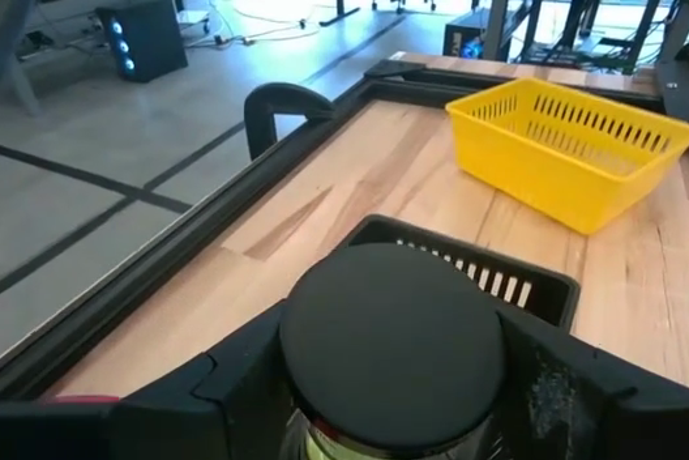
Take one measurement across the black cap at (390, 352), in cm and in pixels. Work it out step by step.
Physical size ~ 4.3 cm
Endpoints: (283, 352), (503, 352)
Size in pixels = 503 - 283 = 220 px
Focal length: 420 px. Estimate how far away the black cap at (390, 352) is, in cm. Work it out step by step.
Distance = focal length * physical size / size in pixels = 420 * 4.3 / 220 = 8.2 cm
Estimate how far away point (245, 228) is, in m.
0.323
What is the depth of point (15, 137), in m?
2.501
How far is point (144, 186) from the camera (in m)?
2.041
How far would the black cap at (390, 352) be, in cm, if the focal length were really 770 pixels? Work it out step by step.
Distance = focal length * physical size / size in pixels = 770 * 4.3 / 220 = 15.1 cm
